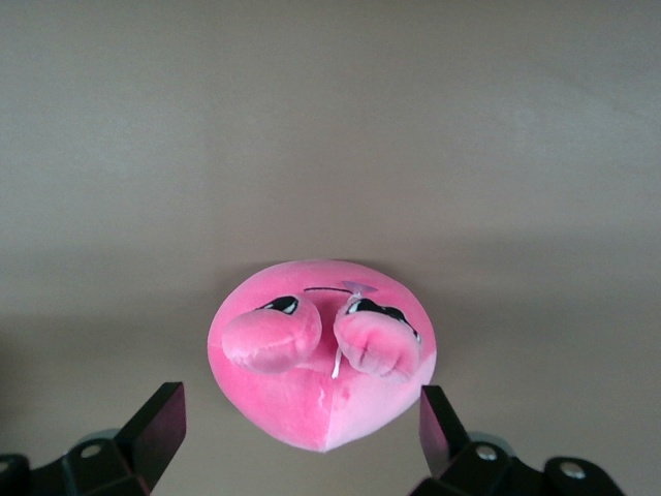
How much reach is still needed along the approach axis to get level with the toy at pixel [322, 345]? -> 85 mm.
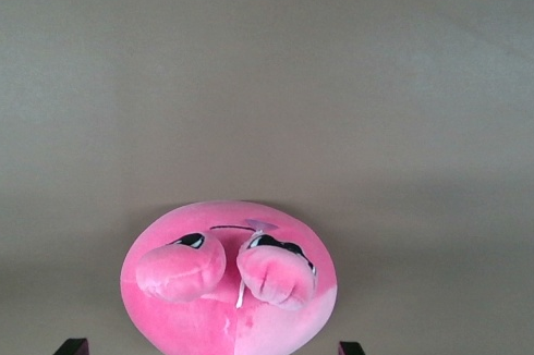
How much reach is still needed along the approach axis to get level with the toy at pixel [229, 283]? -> 125 mm.
